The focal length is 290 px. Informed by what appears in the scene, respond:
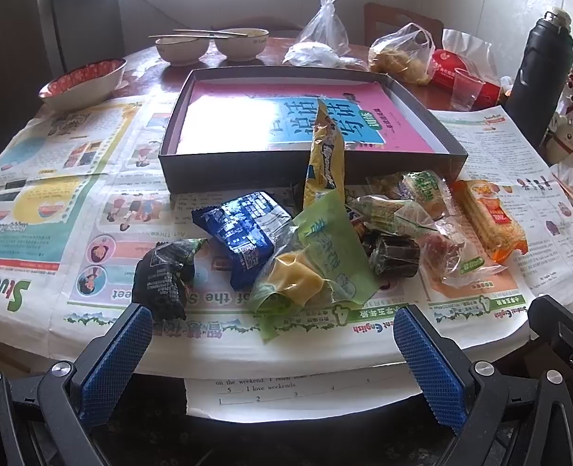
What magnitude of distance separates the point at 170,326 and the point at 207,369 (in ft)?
0.12

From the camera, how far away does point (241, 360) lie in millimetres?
156

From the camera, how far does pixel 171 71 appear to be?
1.529ft

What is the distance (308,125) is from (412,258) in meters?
0.20

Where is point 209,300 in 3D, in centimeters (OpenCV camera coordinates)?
(-5.0, 4.4, 17.9)

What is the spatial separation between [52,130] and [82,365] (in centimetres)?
43.8

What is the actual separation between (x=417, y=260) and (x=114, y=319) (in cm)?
21.0

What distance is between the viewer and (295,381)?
0.16 metres

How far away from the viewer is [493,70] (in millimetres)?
430

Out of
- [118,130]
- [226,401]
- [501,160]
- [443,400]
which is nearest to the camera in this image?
[443,400]

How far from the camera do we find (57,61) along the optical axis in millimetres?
572

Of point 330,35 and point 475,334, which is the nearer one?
point 475,334

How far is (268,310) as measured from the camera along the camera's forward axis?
16.8 centimetres

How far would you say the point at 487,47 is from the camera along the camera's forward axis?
41.5 cm

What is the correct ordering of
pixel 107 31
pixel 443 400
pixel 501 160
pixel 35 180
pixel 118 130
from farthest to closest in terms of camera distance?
pixel 107 31 > pixel 501 160 > pixel 118 130 > pixel 35 180 > pixel 443 400

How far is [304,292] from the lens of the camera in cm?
16.3

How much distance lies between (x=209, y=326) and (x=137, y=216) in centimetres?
11.7

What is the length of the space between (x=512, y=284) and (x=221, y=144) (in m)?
0.31

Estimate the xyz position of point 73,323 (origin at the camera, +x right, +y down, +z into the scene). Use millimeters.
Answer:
(-146, 64, 152)

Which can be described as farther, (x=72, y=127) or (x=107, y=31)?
(x=107, y=31)

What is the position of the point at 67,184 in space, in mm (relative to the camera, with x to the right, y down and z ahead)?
(-235, -51, 242)

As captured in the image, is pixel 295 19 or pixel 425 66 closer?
pixel 425 66

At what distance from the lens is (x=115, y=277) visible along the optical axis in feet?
0.60
